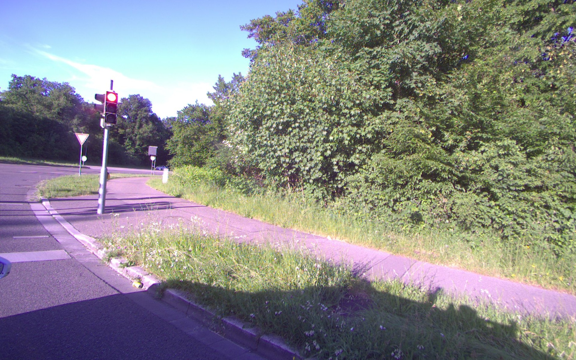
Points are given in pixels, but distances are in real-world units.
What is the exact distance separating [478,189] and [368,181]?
2.88 metres

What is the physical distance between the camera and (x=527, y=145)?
757cm

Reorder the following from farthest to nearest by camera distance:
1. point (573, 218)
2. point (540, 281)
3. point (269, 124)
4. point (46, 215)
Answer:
point (269, 124) > point (46, 215) > point (573, 218) > point (540, 281)

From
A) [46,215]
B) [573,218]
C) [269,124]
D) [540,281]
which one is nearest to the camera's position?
[540,281]

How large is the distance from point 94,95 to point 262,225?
5551mm

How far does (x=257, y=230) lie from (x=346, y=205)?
3.66 m

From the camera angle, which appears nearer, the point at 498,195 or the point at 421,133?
the point at 498,195

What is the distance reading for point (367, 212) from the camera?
876 cm

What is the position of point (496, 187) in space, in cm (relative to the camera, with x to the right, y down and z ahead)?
(484, -2, 690)

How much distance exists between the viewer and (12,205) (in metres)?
8.16

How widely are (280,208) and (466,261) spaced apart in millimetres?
5438

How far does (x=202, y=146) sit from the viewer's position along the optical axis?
91.0 ft

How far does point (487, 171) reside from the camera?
275 inches

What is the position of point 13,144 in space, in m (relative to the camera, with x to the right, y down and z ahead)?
(-49.15, -7.51, 52.70)

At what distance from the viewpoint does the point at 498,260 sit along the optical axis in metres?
6.35

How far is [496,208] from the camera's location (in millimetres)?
6824

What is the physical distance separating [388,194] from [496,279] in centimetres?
365

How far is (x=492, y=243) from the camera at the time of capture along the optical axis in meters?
6.86

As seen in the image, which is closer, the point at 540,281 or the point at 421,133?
the point at 540,281

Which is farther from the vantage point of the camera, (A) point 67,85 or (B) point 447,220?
(A) point 67,85

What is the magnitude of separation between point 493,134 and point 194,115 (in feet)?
85.6

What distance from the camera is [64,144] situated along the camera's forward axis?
62.8 meters

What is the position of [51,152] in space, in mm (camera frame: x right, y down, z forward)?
(-47705, -6919, 59299)
